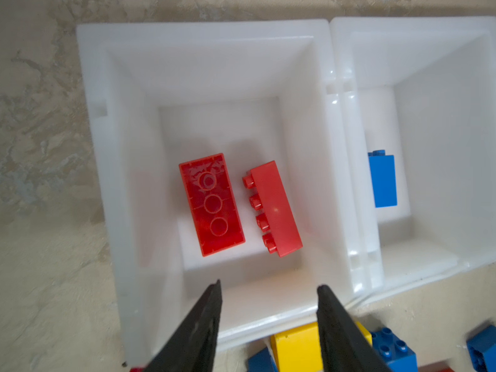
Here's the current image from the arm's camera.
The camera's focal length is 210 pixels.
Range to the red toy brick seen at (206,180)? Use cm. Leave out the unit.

15.1

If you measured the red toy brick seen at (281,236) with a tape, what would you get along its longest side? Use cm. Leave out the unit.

6.2

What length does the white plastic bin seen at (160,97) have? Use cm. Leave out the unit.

17.9

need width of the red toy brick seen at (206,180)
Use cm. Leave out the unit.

3.1

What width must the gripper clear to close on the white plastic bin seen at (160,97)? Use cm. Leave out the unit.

11.8

